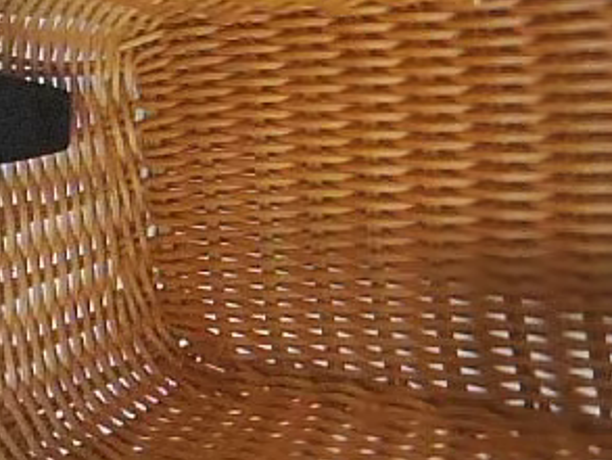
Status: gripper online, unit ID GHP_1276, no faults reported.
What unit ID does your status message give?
GHP_1276

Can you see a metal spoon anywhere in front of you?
No, there is no metal spoon in view.

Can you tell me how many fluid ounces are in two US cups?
16 fluid ounces

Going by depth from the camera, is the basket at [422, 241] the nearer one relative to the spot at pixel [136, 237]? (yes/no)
yes

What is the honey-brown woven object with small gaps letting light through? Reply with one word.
Basket

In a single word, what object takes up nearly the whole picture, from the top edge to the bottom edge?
Basket

